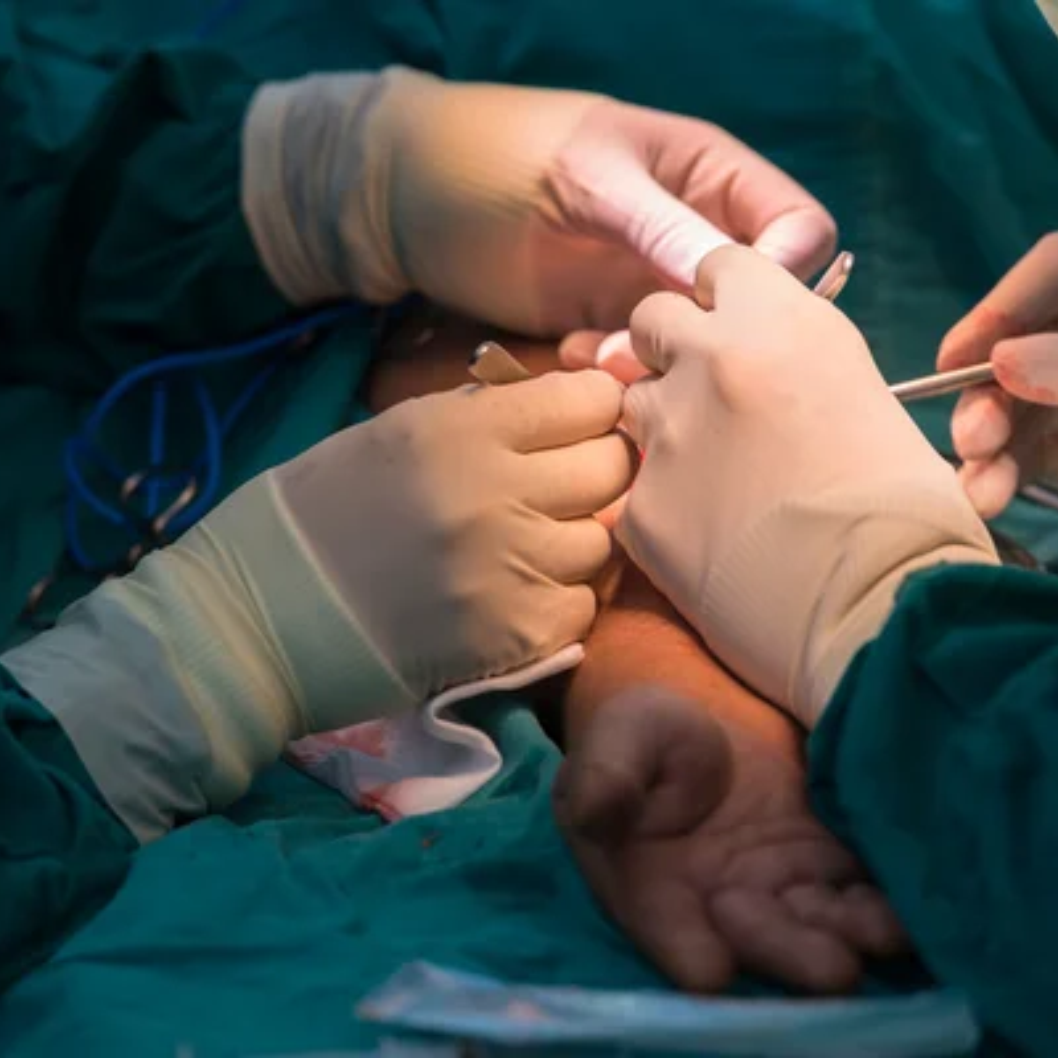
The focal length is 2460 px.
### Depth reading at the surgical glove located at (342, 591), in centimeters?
71.7

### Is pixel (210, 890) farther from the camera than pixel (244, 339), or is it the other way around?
pixel (244, 339)

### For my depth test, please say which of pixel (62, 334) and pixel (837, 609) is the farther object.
pixel (62, 334)

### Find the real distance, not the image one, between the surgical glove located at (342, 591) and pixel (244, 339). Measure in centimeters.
19.7

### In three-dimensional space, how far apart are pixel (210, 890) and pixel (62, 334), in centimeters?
31.0

